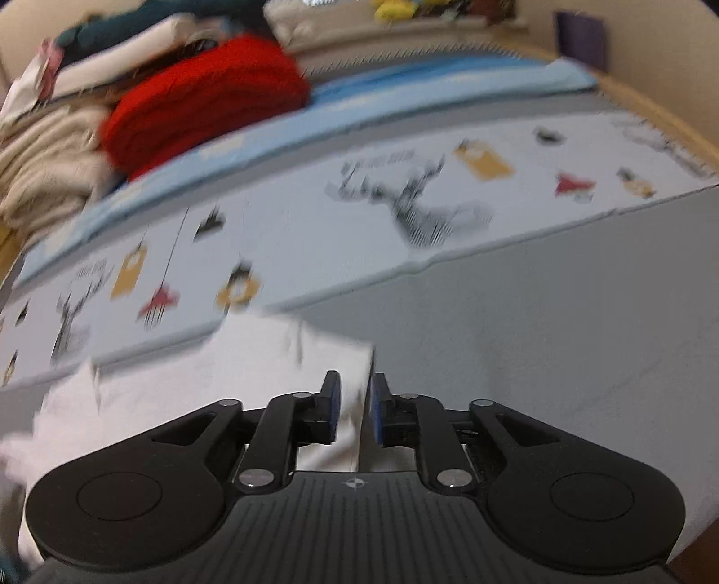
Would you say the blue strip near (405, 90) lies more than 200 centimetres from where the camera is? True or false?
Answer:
false
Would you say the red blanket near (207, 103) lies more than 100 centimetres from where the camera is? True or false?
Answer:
false
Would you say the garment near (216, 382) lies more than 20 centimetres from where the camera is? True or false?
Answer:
true
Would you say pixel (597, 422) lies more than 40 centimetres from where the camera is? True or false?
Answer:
false
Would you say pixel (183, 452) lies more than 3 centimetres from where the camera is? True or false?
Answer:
true
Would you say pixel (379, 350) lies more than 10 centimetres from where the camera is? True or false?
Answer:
true
